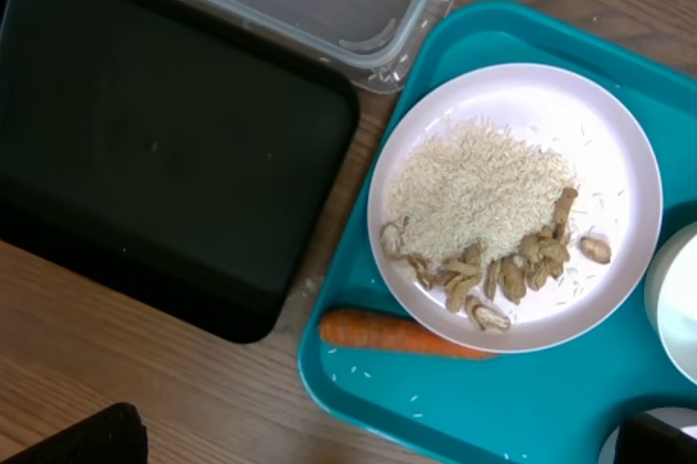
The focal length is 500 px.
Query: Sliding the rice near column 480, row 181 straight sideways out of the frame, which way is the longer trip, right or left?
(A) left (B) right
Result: (A) left
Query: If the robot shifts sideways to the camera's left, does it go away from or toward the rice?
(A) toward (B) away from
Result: (B) away from
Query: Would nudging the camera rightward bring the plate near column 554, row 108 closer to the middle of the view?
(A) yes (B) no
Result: (A) yes
